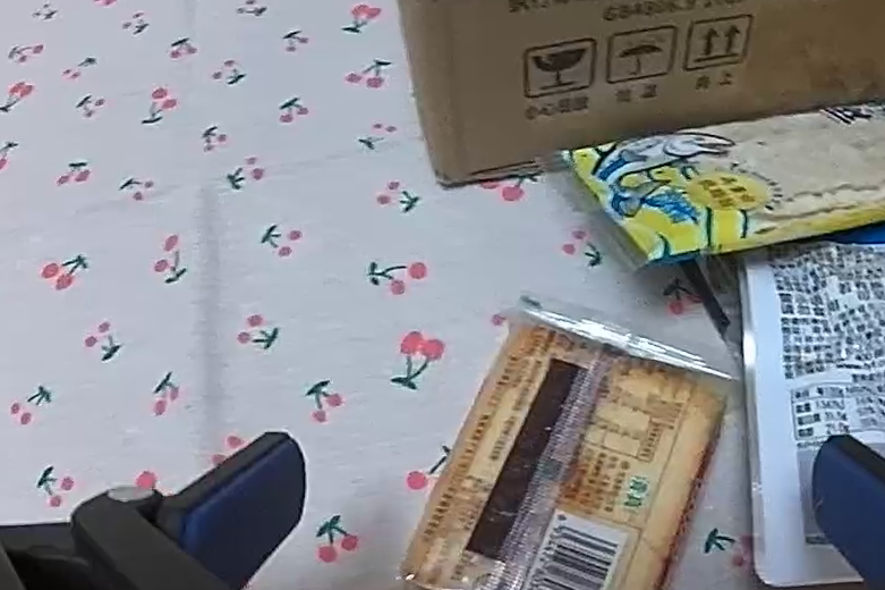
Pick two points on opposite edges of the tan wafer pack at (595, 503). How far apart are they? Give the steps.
Physical size ~ 5.7 cm
Endpoints: (451, 451), (680, 535)
Apparent size = sqrt((680 - 451)**2 + (535 - 451)**2) = 244 px
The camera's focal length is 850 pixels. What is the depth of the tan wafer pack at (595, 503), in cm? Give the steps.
Depth = focal length * physical size / apparent size = 850 * 5.7 / 244 = 19.9 cm
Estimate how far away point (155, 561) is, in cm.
7.7
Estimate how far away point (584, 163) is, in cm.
25.2
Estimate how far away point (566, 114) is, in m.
0.25
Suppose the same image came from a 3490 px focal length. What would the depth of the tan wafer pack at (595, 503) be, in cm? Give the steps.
Depth = focal length * physical size / apparent size = 3490 * 5.7 / 244 = 81.5 cm
